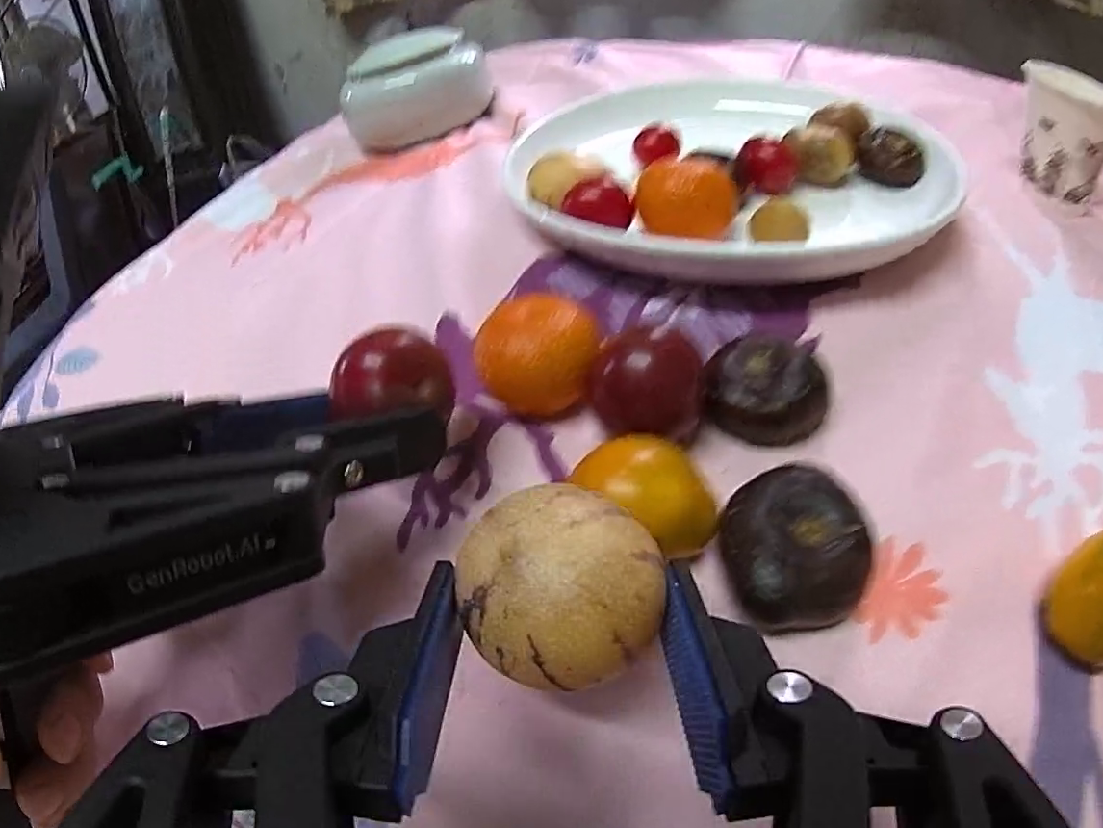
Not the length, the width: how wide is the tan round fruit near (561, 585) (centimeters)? The span of the tan round fruit near (561, 585) from edge to edge is 4.1 centimeters.
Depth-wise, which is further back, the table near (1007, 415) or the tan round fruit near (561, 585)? Ranking the table near (1007, 415) and the tan round fruit near (561, 585) by depth, the farther comes out as the table.
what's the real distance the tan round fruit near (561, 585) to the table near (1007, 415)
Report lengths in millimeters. The tan round fruit near (561, 585) and the table near (1007, 415) sit about 181 millimeters from each other.
